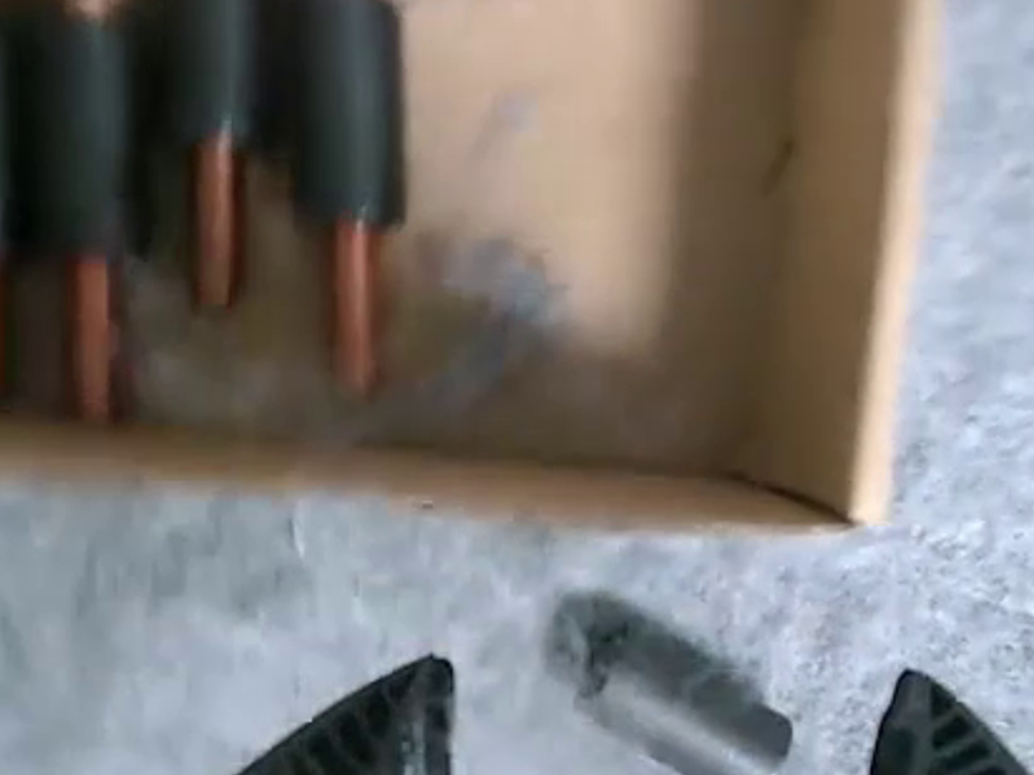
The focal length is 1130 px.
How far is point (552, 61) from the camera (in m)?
0.20
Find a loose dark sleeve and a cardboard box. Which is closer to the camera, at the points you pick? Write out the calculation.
Loose dark sleeve: at (670, 698), depth ≈ 18.8 cm
Cardboard box: at (854, 207), depth ≈ 16.5 cm
Depths: 16.5 < 18.8
Answer: cardboard box
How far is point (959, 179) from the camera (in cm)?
20.1
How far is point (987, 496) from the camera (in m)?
0.20
